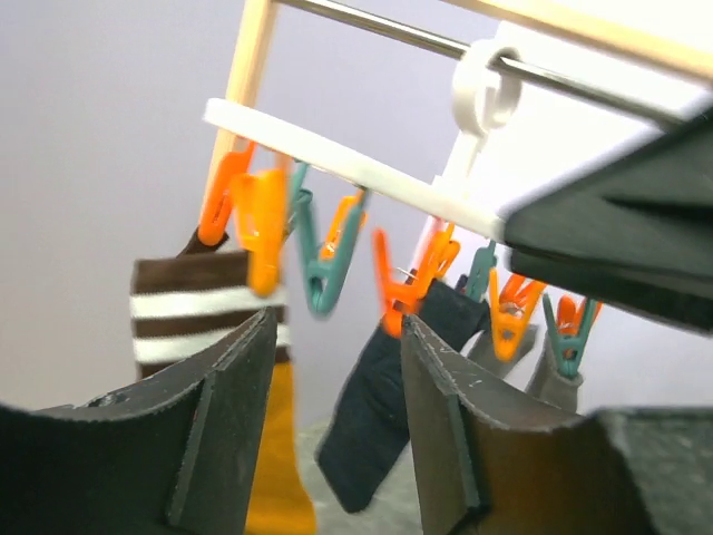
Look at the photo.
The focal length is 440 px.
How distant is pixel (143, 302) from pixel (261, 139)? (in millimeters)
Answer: about 96 millimeters
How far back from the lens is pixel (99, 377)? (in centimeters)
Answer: about 47.0 centimeters
